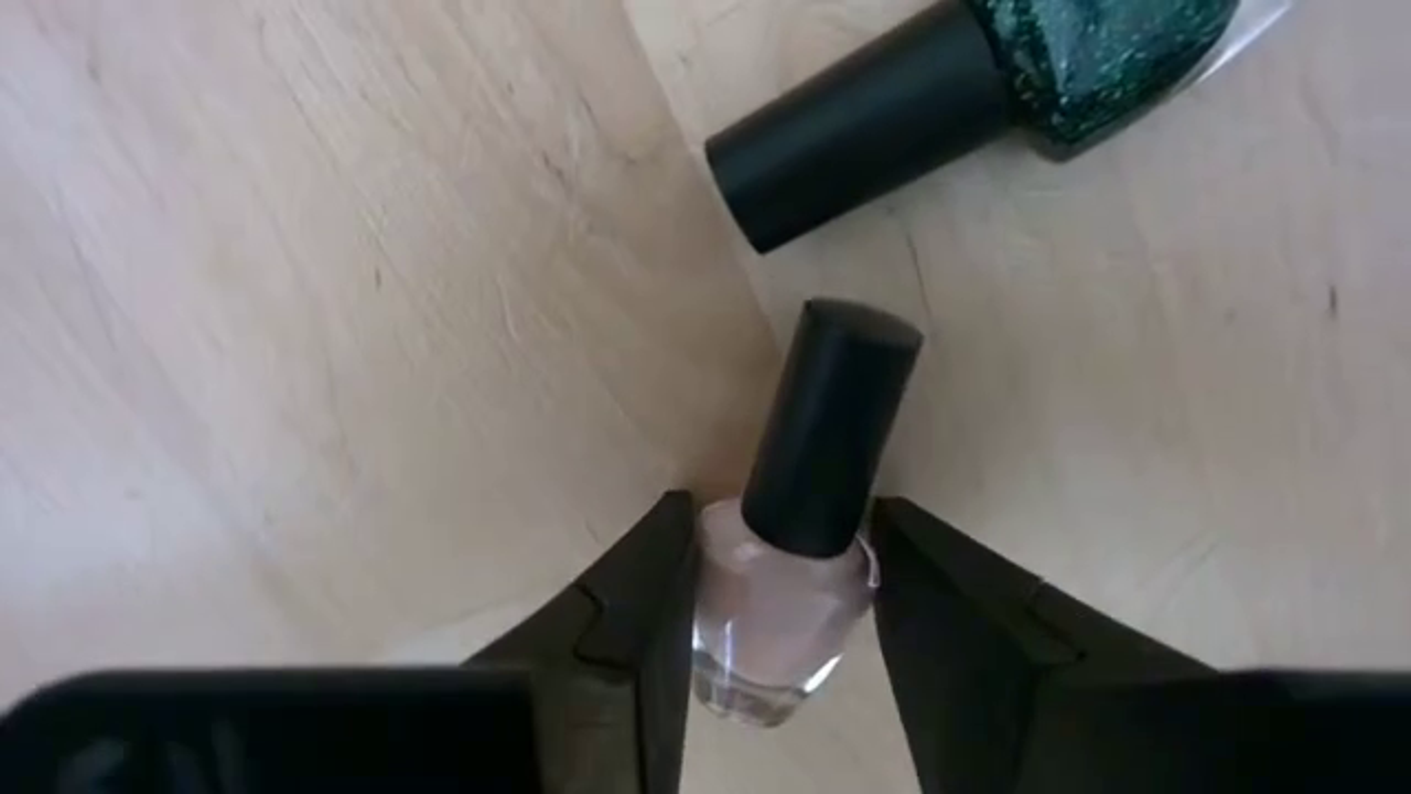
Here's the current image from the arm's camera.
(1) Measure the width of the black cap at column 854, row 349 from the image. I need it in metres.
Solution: Roughly 0.014 metres.
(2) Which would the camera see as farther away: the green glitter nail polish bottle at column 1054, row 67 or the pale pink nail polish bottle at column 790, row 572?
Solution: That's the pale pink nail polish bottle.
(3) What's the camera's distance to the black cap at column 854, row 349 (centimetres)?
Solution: Around 8.3 centimetres.
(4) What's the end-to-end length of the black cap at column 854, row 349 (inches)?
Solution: It's about 1.3 inches long.
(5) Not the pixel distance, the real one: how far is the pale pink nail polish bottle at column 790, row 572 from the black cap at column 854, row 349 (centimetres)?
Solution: About 3.0 centimetres, straight-line.
